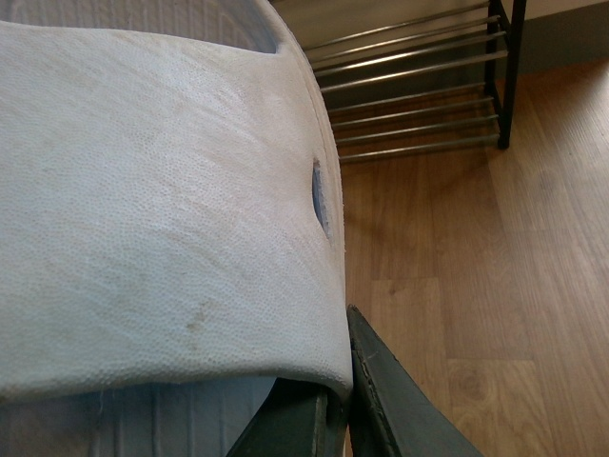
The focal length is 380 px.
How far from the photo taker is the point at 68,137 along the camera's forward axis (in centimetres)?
6.2

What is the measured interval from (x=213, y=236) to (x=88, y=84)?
0.120 ft

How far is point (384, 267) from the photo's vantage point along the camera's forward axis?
0.611 m

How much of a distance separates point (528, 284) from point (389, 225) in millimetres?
227

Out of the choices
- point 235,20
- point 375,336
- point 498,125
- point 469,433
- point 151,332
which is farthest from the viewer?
point 498,125

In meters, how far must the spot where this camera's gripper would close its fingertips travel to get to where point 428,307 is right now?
0.490

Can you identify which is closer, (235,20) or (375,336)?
(375,336)

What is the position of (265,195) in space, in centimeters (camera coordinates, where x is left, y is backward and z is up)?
(0.7, -7.0, 0.7)

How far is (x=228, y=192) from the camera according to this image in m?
0.066

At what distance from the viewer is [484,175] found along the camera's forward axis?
653mm

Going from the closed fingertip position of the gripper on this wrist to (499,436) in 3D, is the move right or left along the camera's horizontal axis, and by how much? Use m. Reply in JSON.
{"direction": "right", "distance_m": 0.218}

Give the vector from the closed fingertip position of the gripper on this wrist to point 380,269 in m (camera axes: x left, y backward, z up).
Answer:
(-0.113, -0.509, -0.037)

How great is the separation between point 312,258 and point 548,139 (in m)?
0.738

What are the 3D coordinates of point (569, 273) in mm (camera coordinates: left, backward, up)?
(-365, -518, -56)

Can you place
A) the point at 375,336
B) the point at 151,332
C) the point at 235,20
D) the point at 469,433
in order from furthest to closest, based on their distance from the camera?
the point at 469,433, the point at 235,20, the point at 375,336, the point at 151,332

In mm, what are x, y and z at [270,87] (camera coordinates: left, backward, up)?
(8, -87, 34)

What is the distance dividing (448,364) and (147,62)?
524 mm

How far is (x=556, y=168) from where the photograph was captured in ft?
2.020

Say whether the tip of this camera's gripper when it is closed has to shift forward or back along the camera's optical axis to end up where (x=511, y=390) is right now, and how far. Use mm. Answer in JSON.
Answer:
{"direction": "forward", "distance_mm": 359}

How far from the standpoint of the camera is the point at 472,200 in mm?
631

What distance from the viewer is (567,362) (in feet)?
1.510

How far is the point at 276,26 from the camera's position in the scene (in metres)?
0.103

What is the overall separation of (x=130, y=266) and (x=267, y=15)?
0.082 m

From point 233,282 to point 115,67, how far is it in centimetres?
4.6

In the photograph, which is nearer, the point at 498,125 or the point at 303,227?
the point at 303,227

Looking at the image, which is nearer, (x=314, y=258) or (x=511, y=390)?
(x=314, y=258)

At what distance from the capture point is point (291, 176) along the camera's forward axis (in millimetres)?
78
